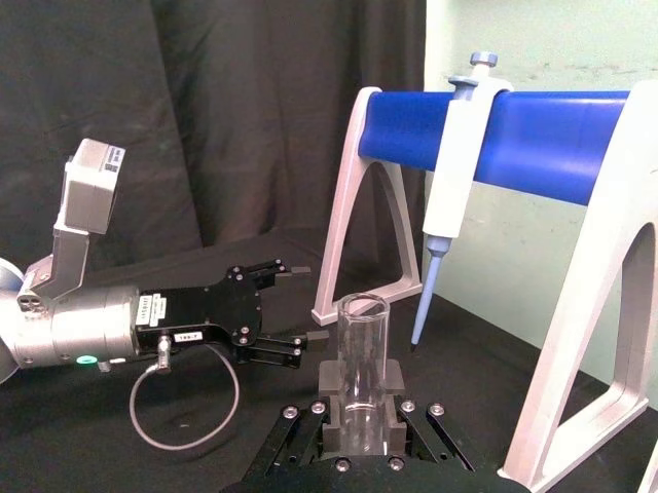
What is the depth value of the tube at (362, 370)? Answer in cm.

14.1 cm

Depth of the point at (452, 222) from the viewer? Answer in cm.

31.7 cm

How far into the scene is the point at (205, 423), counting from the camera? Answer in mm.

367 mm

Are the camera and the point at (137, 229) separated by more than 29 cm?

yes

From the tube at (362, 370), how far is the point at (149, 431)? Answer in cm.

30.4 cm

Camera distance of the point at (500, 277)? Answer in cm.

84.2 cm

